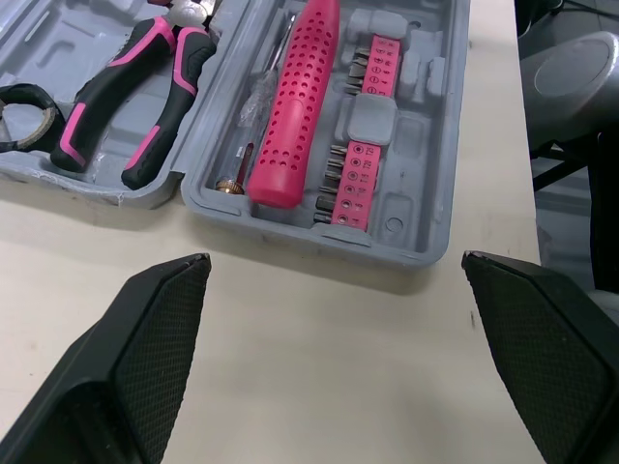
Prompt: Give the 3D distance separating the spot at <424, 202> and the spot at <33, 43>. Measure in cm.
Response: 23.4

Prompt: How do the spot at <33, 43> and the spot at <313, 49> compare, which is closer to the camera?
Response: spot at <313, 49>

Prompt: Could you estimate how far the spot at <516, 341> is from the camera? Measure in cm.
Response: 7.7

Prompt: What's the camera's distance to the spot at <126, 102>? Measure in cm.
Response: 20.1

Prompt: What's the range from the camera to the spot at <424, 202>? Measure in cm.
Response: 18.1

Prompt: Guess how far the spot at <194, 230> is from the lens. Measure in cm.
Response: 18.3

